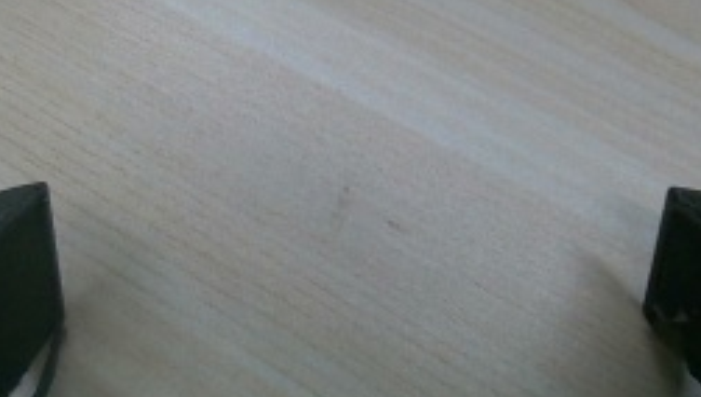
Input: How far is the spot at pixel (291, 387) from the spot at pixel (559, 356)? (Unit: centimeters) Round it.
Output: About 4 centimeters
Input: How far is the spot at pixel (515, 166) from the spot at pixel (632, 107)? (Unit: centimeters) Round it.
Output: About 3 centimeters
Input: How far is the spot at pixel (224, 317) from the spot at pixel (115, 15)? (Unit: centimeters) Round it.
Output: About 7 centimeters
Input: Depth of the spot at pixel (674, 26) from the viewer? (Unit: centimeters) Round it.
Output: About 13 centimeters
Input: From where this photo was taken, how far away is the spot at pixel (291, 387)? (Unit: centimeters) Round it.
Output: About 10 centimeters
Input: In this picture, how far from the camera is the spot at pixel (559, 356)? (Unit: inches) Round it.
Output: About 4 inches
